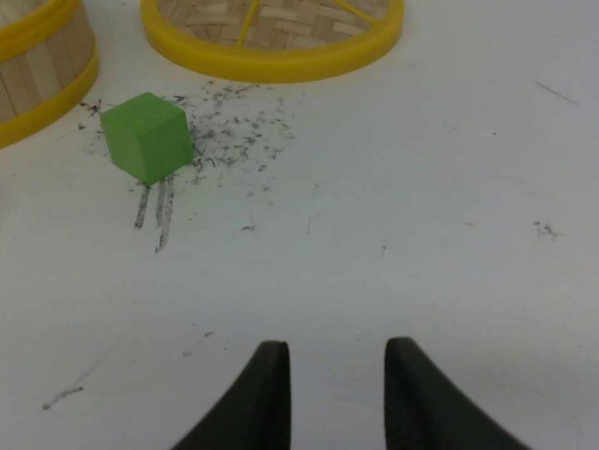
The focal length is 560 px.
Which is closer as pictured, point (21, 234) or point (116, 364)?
point (116, 364)

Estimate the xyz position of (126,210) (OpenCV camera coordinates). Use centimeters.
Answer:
(-8.7, -0.7, 28.6)

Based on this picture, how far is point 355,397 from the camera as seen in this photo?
212 mm

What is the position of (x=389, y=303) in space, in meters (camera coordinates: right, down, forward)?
(0.039, 0.034, 0.244)

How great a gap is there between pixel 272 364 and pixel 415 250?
0.176m

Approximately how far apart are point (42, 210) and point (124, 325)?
91 mm

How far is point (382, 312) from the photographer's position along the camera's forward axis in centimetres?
24.0

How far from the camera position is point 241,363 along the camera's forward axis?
0.222 meters

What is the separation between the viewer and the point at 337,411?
8.18 inches

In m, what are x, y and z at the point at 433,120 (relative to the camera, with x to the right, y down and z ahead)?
(0.081, -0.063, 0.344)

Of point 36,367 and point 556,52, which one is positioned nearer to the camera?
point 36,367

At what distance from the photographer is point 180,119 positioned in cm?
29.5

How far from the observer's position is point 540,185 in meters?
0.299

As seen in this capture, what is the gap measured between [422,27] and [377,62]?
0.213 ft

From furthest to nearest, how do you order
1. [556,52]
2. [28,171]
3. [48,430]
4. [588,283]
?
[556,52] → [28,171] → [588,283] → [48,430]

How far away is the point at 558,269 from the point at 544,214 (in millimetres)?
37

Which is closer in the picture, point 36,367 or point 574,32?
point 36,367

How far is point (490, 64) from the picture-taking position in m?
0.391

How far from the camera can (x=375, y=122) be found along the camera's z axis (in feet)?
1.122

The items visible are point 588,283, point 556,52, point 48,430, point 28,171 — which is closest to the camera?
point 48,430

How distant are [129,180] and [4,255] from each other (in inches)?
2.80

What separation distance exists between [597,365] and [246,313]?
0.141 meters

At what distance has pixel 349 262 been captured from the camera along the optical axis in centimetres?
26.1
